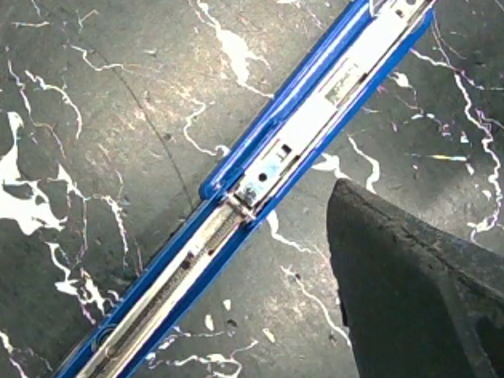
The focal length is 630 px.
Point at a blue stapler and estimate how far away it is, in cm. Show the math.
Location: (389, 15)
Endpoints: (197, 206), (242, 245)
Size in the image = √((242 − 197)² + (245 − 206)²) = 60 px
True size ≈ 2.6 cm
Depth = focal length × true size / size in the image = 630 × 2.6 / 60 = 27.3 cm
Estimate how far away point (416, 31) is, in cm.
30.2
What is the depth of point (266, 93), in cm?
30.6
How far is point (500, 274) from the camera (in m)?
0.088
